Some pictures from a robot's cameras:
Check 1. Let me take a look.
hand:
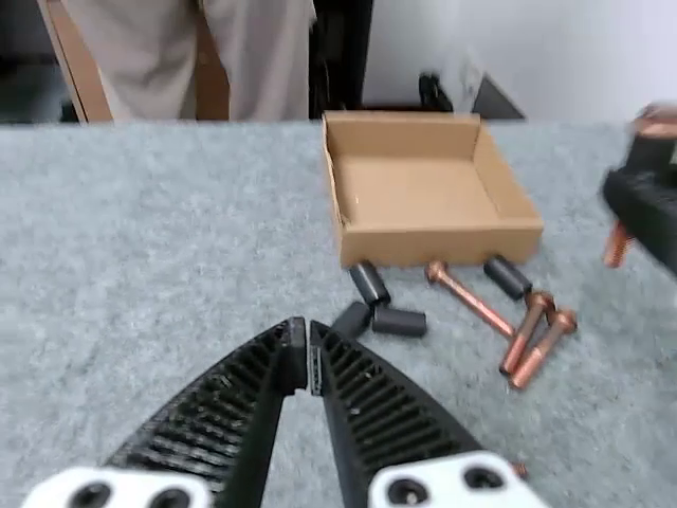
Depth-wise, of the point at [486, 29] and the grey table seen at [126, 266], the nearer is the grey table seen at [126, 266].
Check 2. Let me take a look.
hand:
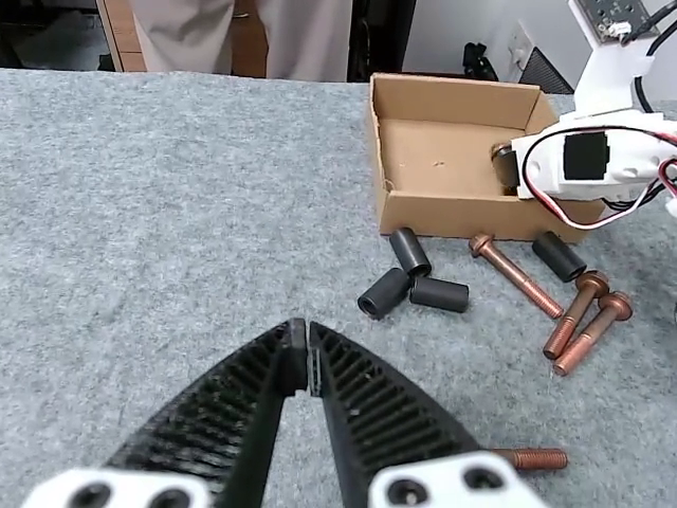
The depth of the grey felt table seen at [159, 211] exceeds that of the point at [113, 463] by eleven inches.
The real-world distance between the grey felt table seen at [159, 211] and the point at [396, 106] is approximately nine inches.
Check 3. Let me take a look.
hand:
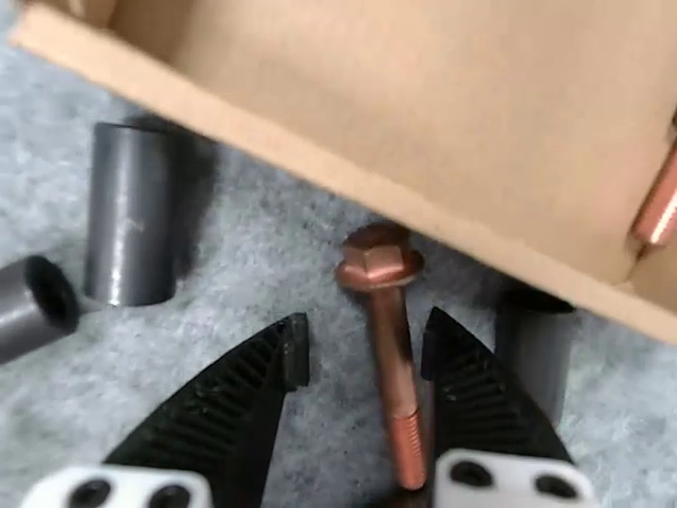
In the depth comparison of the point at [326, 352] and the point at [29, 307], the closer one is the point at [29, 307].
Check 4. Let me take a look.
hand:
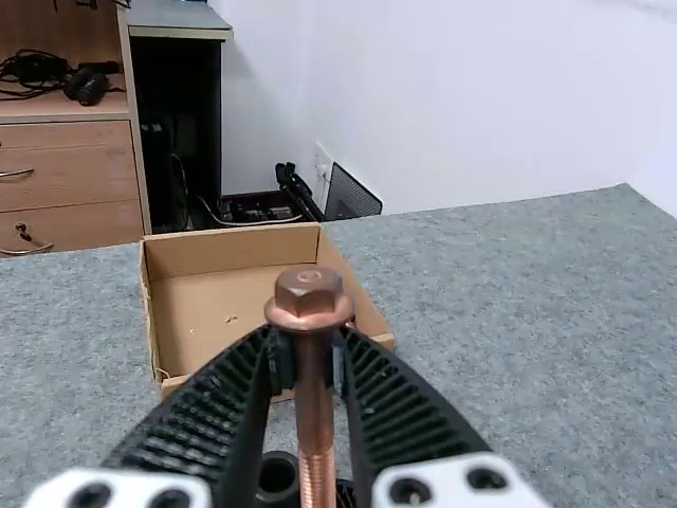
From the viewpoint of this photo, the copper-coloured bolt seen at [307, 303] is five inches away.
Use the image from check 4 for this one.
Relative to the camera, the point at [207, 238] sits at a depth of sixteen inches.
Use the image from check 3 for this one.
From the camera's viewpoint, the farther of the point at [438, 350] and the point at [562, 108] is the point at [562, 108].
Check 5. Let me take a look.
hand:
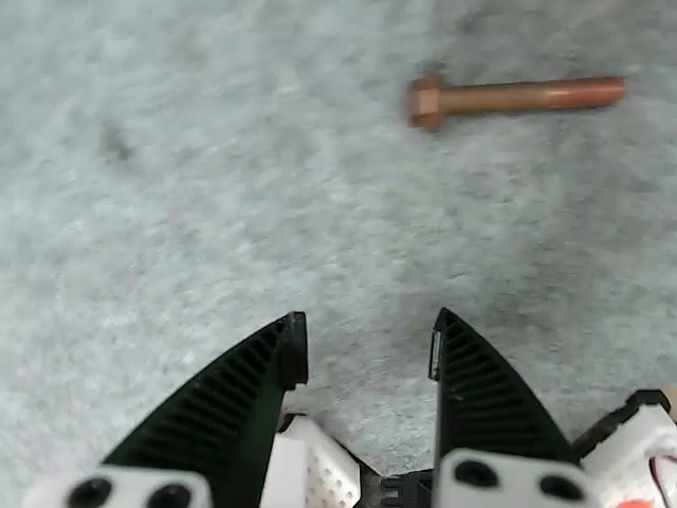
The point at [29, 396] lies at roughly ten inches from the camera.
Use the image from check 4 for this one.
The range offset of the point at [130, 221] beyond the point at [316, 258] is twenty-nine inches.
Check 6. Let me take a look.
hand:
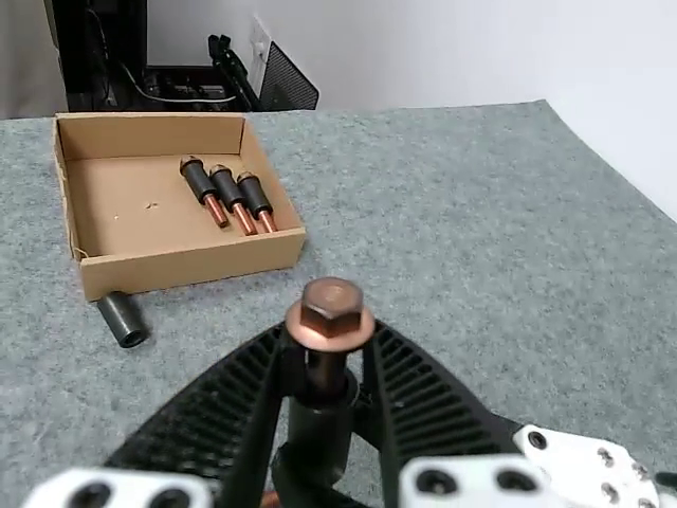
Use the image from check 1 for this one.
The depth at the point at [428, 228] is thirteen inches.
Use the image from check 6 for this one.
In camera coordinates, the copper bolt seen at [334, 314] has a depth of four inches.
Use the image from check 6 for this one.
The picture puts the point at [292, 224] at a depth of fourteen inches.
